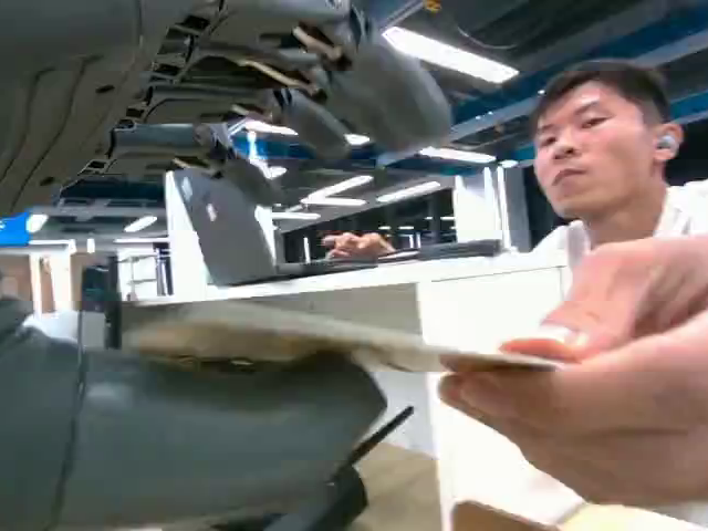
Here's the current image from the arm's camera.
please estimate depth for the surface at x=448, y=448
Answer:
About 38.7 cm
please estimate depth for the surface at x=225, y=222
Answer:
About 64.4 cm
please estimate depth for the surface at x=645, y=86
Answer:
About 64.0 cm
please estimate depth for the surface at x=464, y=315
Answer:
About 40.3 cm
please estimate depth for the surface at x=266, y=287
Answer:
About 60.1 cm
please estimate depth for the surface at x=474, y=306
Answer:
About 41.1 cm
